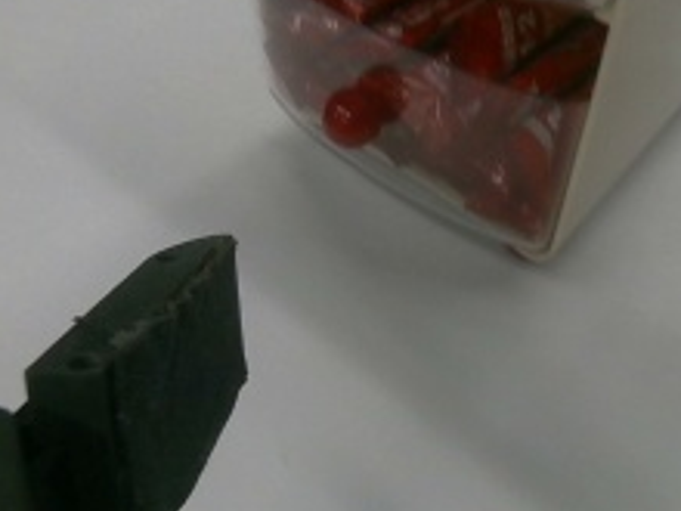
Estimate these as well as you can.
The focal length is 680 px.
Q: Quick one: depth of the red wrapped packets seen at x=450, y=13?
A. 18cm
B. 31cm
A: A
Q: Distance of the red wrapped packets seen at x=450, y=13 relative to the red round knob seen at x=366, y=106?
A. 2cm
B. 3cm
C. 1cm
D. 6cm
A: B
Q: Let me know the depth of point x=645, y=394.
A. 85cm
B. 180cm
C. 19cm
D. 40cm
A: C
Q: camera distance: point x=546, y=106 less than the red round knob seen at x=366, y=106?
A. Yes
B. No
A: A
